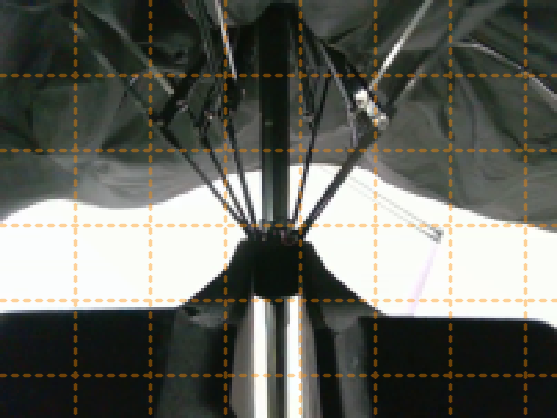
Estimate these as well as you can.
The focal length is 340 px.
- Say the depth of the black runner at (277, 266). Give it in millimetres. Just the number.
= 126
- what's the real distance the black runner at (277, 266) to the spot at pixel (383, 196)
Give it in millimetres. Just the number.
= 827
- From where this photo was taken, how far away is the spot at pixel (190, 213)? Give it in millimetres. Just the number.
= 792
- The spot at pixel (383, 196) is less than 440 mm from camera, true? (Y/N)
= N
